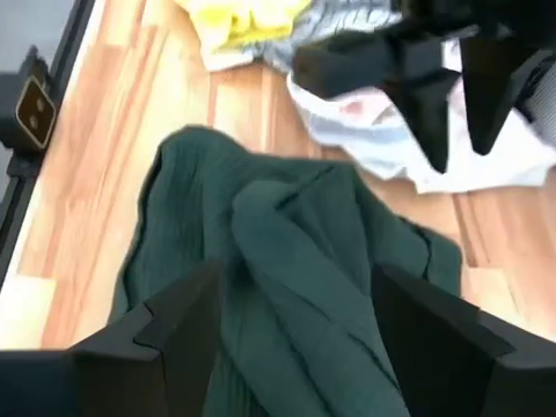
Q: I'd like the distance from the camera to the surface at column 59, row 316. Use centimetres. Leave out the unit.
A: 25.7
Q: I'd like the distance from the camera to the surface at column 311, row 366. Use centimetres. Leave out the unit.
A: 22.4
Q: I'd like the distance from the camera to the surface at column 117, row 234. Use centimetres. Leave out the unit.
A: 28.9
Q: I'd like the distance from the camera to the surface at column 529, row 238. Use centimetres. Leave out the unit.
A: 34.4
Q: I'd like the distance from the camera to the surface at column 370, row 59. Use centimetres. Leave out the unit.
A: 17.3
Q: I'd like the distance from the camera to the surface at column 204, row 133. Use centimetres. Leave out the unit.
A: 27.6
